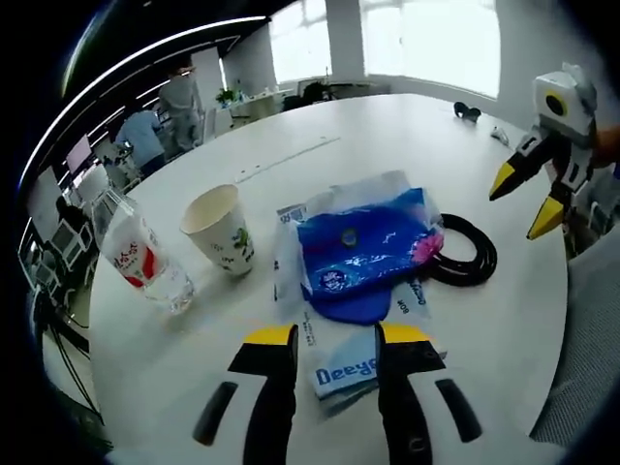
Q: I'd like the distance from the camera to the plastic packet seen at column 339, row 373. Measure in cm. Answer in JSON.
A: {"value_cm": 12.2}
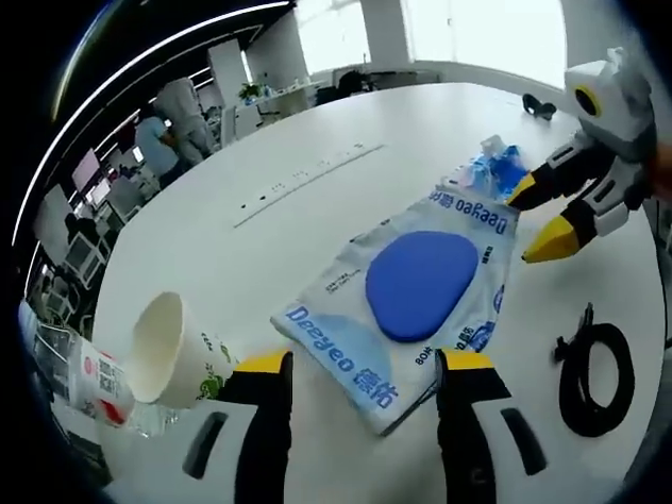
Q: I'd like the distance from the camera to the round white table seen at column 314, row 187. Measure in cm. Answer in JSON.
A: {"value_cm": 30.9}
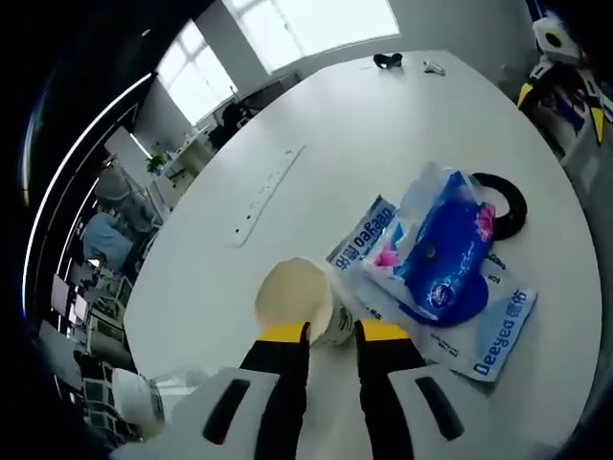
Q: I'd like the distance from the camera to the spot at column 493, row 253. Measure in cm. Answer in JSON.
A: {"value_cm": 16.0}
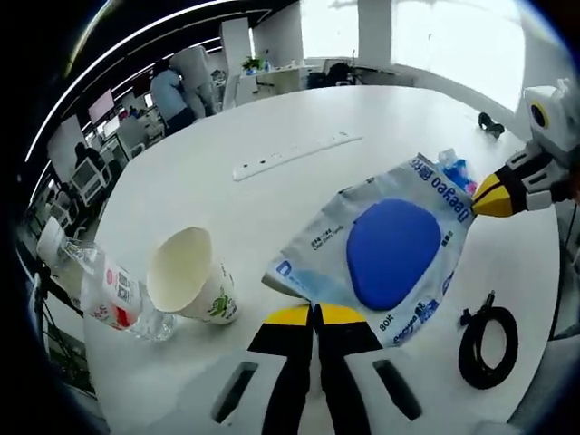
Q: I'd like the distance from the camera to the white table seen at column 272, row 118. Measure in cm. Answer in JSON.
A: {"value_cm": 51.2}
